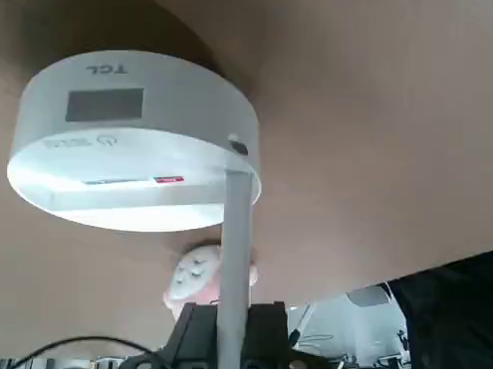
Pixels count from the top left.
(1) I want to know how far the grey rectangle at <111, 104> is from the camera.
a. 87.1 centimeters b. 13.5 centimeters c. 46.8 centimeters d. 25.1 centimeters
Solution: b
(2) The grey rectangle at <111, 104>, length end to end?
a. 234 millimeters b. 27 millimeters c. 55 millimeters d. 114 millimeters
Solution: b
